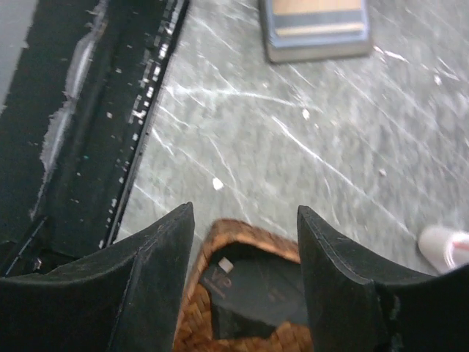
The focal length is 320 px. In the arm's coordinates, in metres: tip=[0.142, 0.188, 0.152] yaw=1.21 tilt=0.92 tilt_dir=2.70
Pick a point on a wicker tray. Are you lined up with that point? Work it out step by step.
Wicker tray: pixel (289, 339)
Going straight down, the gripper lands at: (233, 201)
Error right in the image: about 0.052 m
Error up in the image: about -0.127 m
Image right, in the arm's axes = (cos(yaw), sin(yaw)) = (cos(1.21), sin(1.21)) = (0.353, 0.936)
Image up, in the arm's axes = (-sin(yaw), cos(yaw)) = (-0.936, 0.353)
Move = error right * image right + error up * image up = 0.052 * (0.353, 0.936) + (-0.127) * (-0.936, 0.353) = (0.137, 0.004) m
Goal = tip + move = (0.142, 0.188) + (0.137, 0.004) = (0.279, 0.192) m
Distance to move = sqrt(0.137^2 + 0.004^2) = 0.137 m
Lined up (within 0.02 m)? 0.137 >= 0.02, so no
